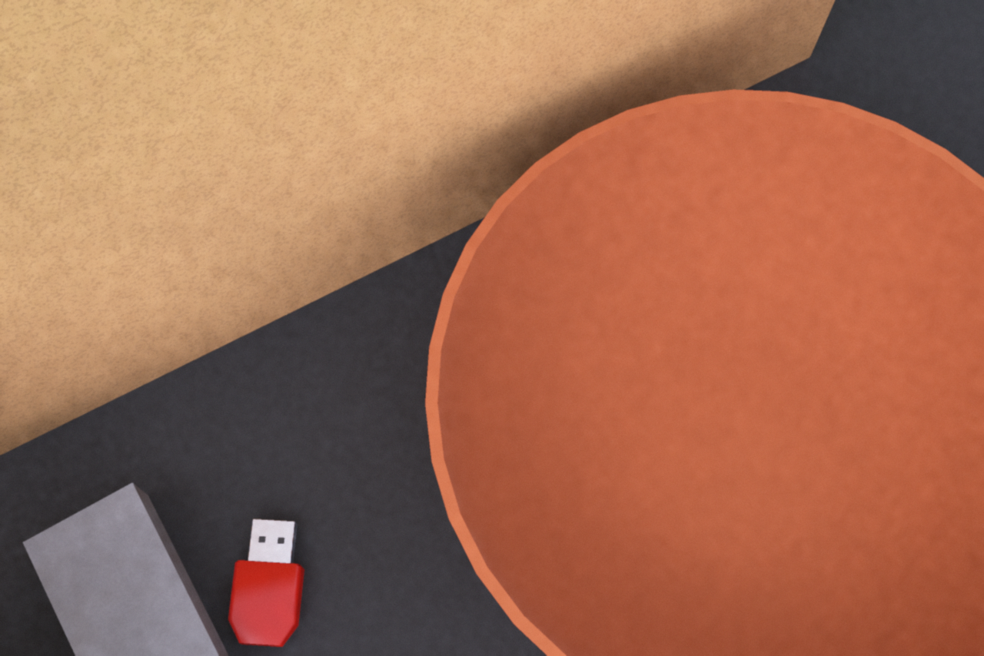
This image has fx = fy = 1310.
Query: Can you tell how far the USB stick at (x=267, y=586) is from the camera?
Result: 35.7 cm.
Query: Report the point-to-point distance between the USB stick at (x=267, y=586) and the surface at (x=954, y=561).
Result: 18.4 cm.
Query: I want to know how far the bowl at (x=723, y=387) is from the camera.
Result: 37.9 cm.
Query: Estimate depth: the surface at (x=886, y=623).
Result: 34.2 cm.
